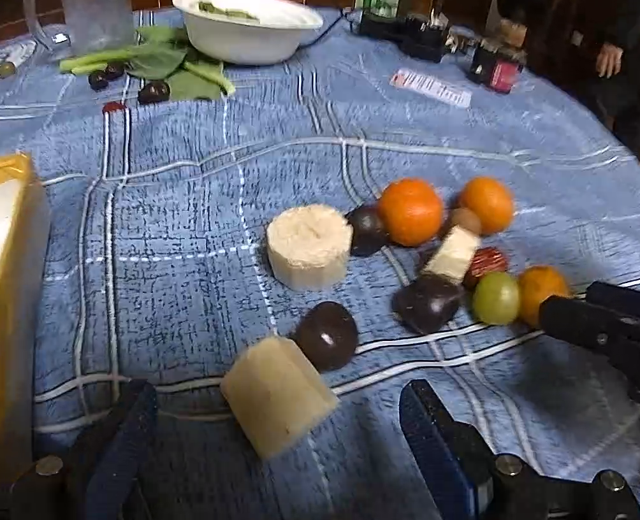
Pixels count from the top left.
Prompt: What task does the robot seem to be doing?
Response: Picking up or sorting food items

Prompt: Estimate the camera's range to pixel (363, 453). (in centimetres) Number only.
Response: 13.5

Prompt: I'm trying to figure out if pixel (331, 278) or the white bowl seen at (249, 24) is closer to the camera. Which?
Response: pixel (331, 278)

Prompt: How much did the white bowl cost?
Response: Can't tell from the photo

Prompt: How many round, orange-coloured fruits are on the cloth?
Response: Three

